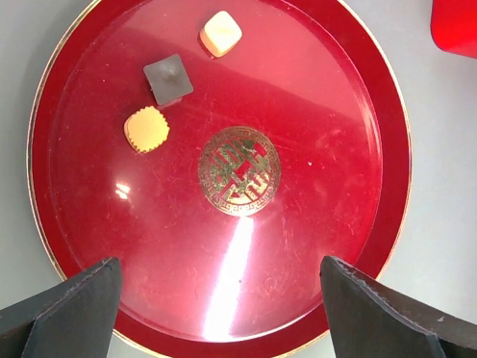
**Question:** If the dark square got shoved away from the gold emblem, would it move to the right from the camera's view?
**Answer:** no

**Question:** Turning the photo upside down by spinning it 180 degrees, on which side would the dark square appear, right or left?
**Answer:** right

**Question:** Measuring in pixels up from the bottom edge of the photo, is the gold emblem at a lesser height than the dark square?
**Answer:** yes

